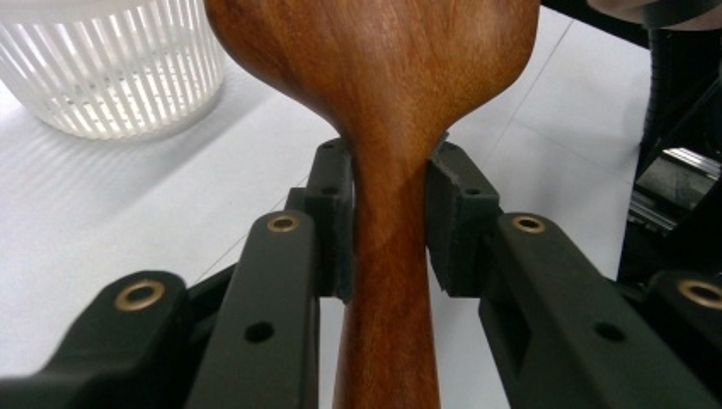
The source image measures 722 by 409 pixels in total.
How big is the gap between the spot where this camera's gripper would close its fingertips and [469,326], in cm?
13.0

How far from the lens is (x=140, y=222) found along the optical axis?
0.20 metres

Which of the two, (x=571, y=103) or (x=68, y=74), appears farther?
(x=571, y=103)

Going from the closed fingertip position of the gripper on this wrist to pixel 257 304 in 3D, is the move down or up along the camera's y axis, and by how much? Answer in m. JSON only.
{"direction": "down", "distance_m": 0.019}

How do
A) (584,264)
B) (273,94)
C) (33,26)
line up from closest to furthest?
(584,264)
(33,26)
(273,94)

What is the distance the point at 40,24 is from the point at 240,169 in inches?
4.42

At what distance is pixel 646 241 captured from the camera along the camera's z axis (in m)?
0.28

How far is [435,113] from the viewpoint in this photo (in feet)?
0.31

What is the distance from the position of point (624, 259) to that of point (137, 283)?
0.30 metres

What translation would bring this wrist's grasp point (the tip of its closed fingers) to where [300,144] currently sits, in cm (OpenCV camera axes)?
(-4.6, -3.7, 14.7)

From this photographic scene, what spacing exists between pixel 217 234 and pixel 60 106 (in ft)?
0.35

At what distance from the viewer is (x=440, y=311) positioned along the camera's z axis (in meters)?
0.20

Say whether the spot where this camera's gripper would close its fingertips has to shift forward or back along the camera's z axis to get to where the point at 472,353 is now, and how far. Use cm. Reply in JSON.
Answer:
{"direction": "forward", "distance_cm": 8.6}

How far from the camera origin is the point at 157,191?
0.21 m

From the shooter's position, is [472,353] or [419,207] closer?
[419,207]

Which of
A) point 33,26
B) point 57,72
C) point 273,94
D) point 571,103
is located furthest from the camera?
point 571,103

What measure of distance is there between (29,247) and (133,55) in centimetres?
10.9

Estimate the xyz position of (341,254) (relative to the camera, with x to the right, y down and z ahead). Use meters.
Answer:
(-0.004, 0.011, 0.080)

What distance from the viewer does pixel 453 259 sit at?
0.254 ft

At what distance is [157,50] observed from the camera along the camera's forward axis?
0.20 m

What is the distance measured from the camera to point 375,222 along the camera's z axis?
0.298 ft

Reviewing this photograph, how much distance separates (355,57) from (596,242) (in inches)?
9.53

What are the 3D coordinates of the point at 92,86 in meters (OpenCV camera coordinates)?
(-0.137, -0.061, 0.188)

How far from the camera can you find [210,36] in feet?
0.75

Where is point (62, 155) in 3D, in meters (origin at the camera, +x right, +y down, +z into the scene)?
(-0.176, -0.029, 0.215)

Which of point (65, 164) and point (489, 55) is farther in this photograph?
point (65, 164)

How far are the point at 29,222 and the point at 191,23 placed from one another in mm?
136
